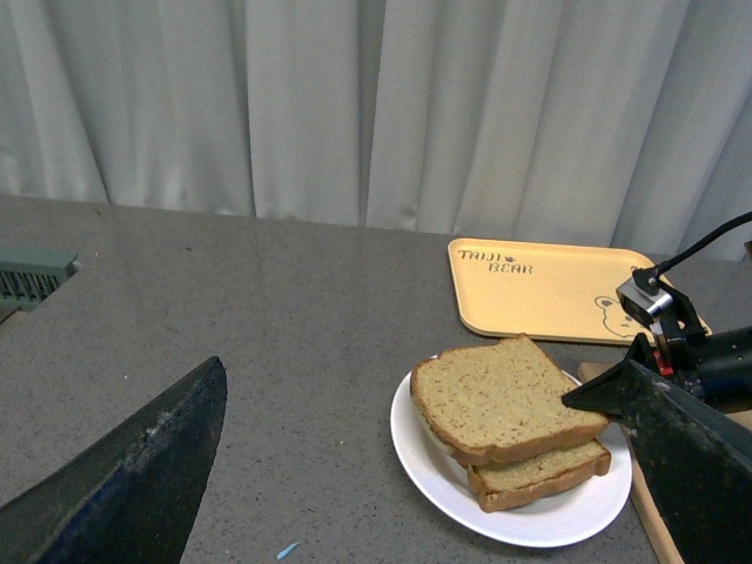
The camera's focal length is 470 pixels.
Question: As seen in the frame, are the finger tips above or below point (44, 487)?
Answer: Above

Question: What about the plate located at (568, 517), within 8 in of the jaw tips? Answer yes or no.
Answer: No

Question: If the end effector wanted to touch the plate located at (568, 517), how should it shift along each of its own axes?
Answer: Right 5.2 in; down 9.9 in; forward 5.3 in

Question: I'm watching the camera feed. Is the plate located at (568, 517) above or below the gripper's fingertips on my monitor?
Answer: Below

